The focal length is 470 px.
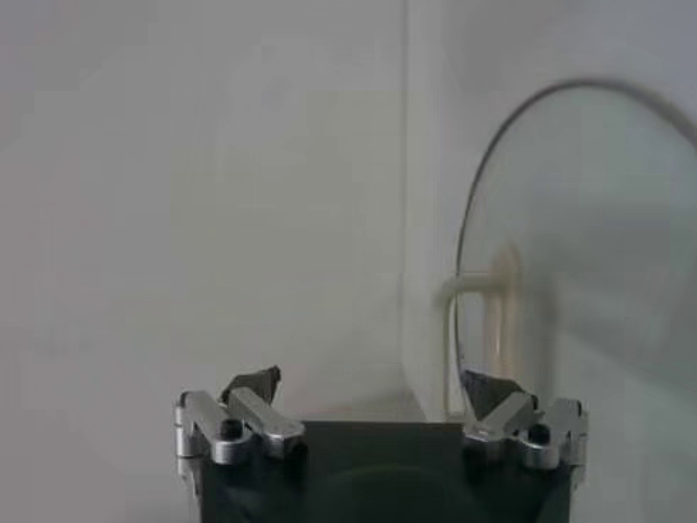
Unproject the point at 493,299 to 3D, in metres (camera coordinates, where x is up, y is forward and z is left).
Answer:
(-0.029, 0.355, -0.110)

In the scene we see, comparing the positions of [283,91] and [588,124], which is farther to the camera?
[283,91]

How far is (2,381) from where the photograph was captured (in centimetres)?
60.7

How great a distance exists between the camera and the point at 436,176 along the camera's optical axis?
1.514 ft

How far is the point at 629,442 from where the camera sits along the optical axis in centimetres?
22.5

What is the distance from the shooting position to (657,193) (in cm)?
20.3

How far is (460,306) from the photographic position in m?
0.42

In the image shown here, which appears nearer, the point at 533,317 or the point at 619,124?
the point at 619,124

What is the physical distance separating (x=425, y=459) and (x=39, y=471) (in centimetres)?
71.4

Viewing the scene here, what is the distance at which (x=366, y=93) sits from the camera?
0.55m

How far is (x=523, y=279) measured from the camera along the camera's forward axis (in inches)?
12.31

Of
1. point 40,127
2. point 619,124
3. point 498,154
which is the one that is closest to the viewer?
point 619,124

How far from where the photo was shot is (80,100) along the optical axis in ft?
1.72

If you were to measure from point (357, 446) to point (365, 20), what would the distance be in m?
0.50

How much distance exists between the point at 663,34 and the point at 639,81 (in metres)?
0.02

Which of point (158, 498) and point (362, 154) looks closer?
point (362, 154)

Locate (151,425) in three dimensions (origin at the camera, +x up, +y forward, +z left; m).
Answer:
(-0.227, 0.644, 0.273)

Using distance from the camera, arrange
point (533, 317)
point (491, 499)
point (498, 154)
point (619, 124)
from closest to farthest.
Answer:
point (491, 499)
point (619, 124)
point (533, 317)
point (498, 154)

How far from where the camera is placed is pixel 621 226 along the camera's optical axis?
224 mm

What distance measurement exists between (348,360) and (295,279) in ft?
0.45

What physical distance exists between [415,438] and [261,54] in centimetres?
48.3

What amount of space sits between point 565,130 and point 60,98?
0.52 m

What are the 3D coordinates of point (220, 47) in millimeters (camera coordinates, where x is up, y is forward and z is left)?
(236, 522, 141)
